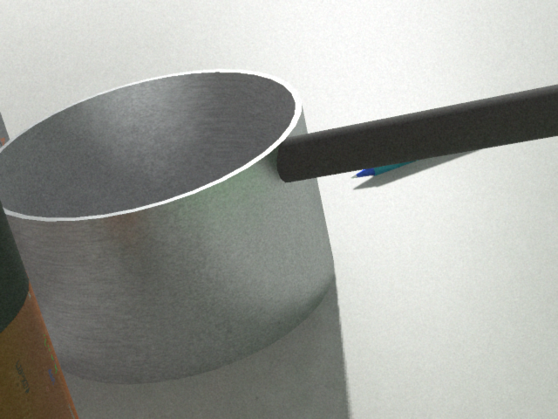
[request] What is the distance between the camera and pixel (234, 230)?
(A) 36.7 cm
(B) 21.6 cm
(C) 62.5 cm
[reply] C
[request] Guess how far the pot at (212, 239) is from the lens.
(A) 62.1 cm
(B) 38.4 cm
(C) 162.3 cm
(D) 100.4 cm
[reply] A
[request] Estimate how far from the lens pixel (239, 179) is.
(A) 15.3 cm
(B) 30.8 cm
(C) 61.9 cm
[reply] C
[request] Which has the larger depth value, pixel (63, 123) or pixel (207, 291)?
(A) pixel (63, 123)
(B) pixel (207, 291)
[reply] A
[request] In this picture, how far from the camera is pixel (445, 255)?
(A) 69.8 cm
(B) 44.7 cm
[reply] A
[request] Pixel (149, 115) is how far from the camera?
(A) 162.8 cm
(B) 347.6 cm
(C) 35.7 cm
(D) 76.3 cm
[reply] D
[request] How far is the pot at (212, 239) to pixel (239, 179)?
(A) 1.7 cm
(B) 3.1 cm
[reply] B
[request] Check whether the distance from the camera to pixel (7, 148) exceeds 100 cm.
(A) No
(B) Yes
[reply] A
